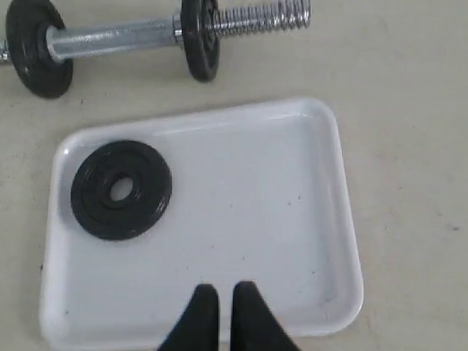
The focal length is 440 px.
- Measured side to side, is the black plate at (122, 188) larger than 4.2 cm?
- yes
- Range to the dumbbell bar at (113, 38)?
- approximately 40.8 cm
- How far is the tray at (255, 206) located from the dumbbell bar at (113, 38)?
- approximately 20.3 cm
